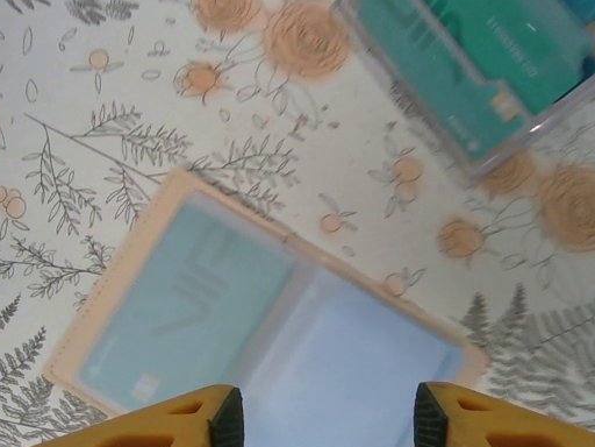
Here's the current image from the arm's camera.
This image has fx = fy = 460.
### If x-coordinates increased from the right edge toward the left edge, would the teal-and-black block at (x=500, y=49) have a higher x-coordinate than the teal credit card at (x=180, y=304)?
No.

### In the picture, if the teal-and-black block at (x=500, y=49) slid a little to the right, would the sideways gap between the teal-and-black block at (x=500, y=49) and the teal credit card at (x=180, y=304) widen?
Yes.

